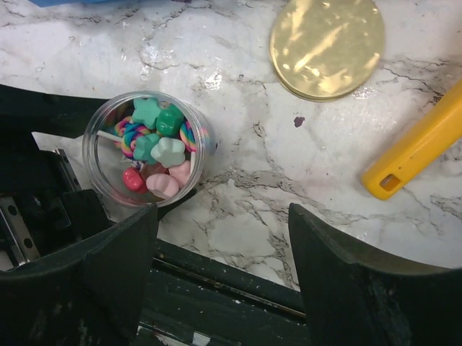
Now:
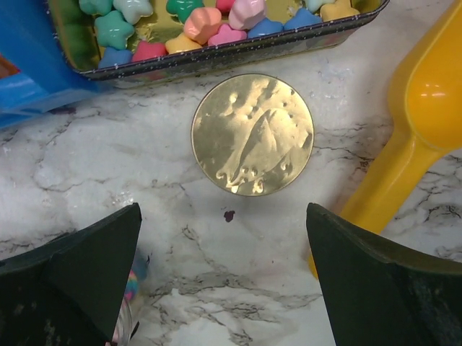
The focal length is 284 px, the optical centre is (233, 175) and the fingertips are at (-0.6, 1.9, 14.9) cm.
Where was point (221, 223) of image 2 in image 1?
[290, 127]
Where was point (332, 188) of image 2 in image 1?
[400, 116]
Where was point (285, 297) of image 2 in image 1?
[330, 211]
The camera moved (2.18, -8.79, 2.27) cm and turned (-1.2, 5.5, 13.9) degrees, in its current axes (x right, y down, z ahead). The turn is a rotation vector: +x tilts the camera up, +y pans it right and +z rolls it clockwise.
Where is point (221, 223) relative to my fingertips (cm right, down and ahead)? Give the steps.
In image 1: (290, 127)
Lens distortion: small
Without the rotation = (290, 127) rotated by (1.2, -5.5, -13.9) degrees = (249, 113)
Parallax in y = 113 - 223 = -110 px
Pixels from centre = 113 - 175 = -62 px
Depth = (focal length * move down - pixels from centre * move ahead) / parallax = (284 * (-8.79) - (-62) * 2.27) / (-110) = (-2496.36 - (-140.74)) / (-110) = -2355.62 / (-110) = 21.4 cm
Right of the camera = (x - centre x) * depth / focal length = (221 - 233) * 21.4 / 284 = -0.9 cm
Down from the camera = (y - centre y) * depth / focal length = (223 - 175) * 21.4 / 284 = 3.6 cm
From the fingertips = (right, down, depth) - fingertips = (-0.9, 3.6, 21.4) - (-0.6, 1.9, 14.9) = (-0.3, 1.7, 6.5) cm
Between the fingers? no
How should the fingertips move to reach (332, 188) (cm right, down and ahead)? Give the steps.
In image 1: (400, 116)
Lens distortion: small
Without the rotation = (400, 116) rotated by (1.2, -5.5, -13.9) degrees = (348, 79)
Parallax in y = 79 - 188 = -109 px
Pixels from centre = 79 - 175 = -96 px
Depth = (focal length * move down - pixels from centre * move ahead) / parallax = (284 * (-8.79) - (-96) * 2.27) / (-109) = (-2496.36 - (-217.92)) / (-109) = -2278.44 / (-109) = 20.9 cm
Right of the camera = (x - centre x) * depth / focal length = (332 - 233) * 20.9 / 284 = 7.3 cm
Down from the camera = (y - centre y) * depth / focal length = (188 - 175) * 20.9 / 284 = 1.0 cm
From the fingertips = (right, down, depth) - fingertips = (7.3, 1.0, 20.9) - (-0.6, 1.9, 14.9) = (7.9, -0.9, 6.0) cm
Between the fingers? no
